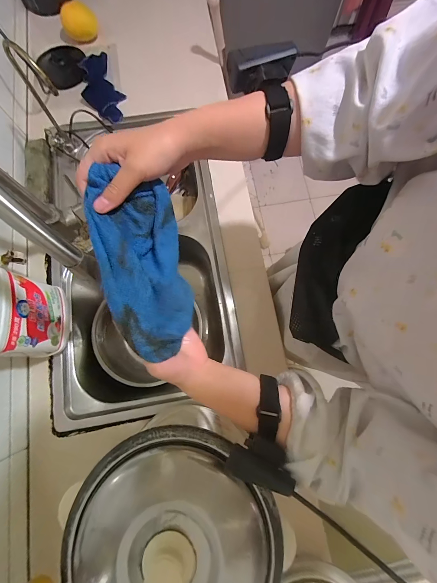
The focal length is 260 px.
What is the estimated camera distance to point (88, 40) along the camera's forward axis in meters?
0.716

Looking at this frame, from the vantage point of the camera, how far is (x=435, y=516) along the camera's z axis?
16.9 cm

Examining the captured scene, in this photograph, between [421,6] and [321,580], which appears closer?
[421,6]

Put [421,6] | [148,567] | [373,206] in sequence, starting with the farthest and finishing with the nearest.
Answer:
[373,206] → [148,567] → [421,6]

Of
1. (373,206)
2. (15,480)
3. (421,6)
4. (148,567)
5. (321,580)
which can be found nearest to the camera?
(421,6)

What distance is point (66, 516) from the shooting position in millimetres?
338

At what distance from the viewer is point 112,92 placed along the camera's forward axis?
70.1cm

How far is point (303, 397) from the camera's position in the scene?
286 millimetres

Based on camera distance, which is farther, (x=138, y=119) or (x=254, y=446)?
(x=138, y=119)

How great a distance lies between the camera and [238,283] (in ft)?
1.936

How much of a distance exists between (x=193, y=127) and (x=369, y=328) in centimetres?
27.0

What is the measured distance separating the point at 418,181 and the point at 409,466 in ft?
0.840

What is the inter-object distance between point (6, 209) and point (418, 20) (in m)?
0.398

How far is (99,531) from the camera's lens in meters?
0.375

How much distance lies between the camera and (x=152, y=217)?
11.33 inches

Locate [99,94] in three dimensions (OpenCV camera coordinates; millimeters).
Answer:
(-328, -542, 706)

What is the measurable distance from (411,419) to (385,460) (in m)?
0.051

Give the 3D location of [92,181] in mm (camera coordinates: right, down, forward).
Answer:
(-122, -108, 251)

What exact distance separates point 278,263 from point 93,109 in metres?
0.641

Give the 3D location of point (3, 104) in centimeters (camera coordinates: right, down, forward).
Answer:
(-52.5, -45.6, 62.8)

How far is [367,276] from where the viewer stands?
0.870 ft

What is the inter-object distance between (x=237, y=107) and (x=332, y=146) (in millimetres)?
110
